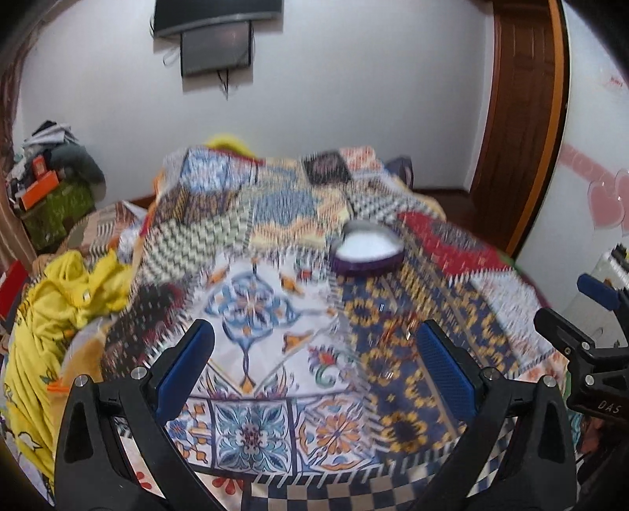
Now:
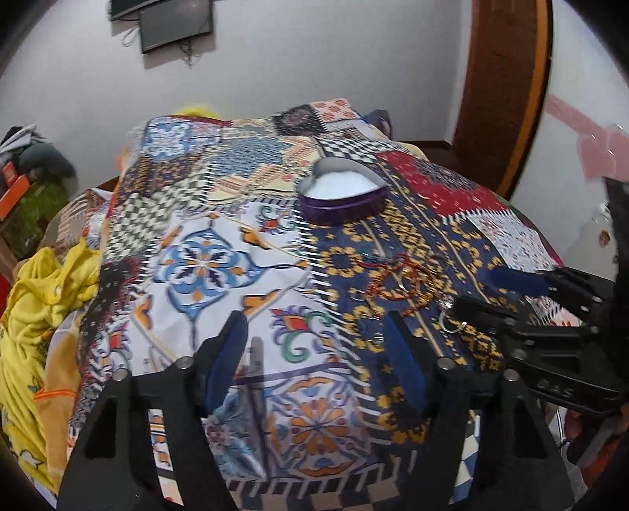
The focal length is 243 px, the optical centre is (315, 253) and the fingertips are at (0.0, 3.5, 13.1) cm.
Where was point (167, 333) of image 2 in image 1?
[223, 359]
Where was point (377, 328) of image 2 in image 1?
[385, 367]
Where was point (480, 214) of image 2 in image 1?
[483, 273]
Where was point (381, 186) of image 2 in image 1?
[399, 251]
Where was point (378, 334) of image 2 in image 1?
[386, 372]
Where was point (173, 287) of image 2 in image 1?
[227, 321]
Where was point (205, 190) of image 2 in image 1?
[246, 235]
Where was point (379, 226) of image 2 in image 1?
[395, 282]
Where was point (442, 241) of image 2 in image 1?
[446, 299]
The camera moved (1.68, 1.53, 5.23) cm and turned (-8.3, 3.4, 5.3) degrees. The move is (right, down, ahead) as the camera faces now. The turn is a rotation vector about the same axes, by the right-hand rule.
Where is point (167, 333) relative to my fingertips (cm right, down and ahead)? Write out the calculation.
Match in image 1: (223, 359)
Lens distortion: too large to triangulate
Depth by eye: about 13.1 cm
Right of the camera: about -9.7 cm
Down from the camera: about 5.3 cm
From the fingertips = (right, down, depth) - fingertips = (-9.7, 5.3, 13.1) - (0.0, 3.5, 13.1) = (-9.7, 1.8, 0.0) cm
Would closing now pinch that exact spot? no
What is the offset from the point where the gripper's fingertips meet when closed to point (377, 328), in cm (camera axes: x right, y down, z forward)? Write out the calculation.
Match in image 1: (385, 367)
Lens distortion: too large to triangulate
Depth by eye: about 17.0 cm
Right of the camera: about 4.6 cm
Down from the camera: about 5.6 cm
From the fingertips = (right, down, depth) - fingertips = (4.6, 5.6, 17.0) - (0.0, 3.5, 13.1) = (4.6, 2.1, 3.9) cm
Would closing now pinch that exact spot? no
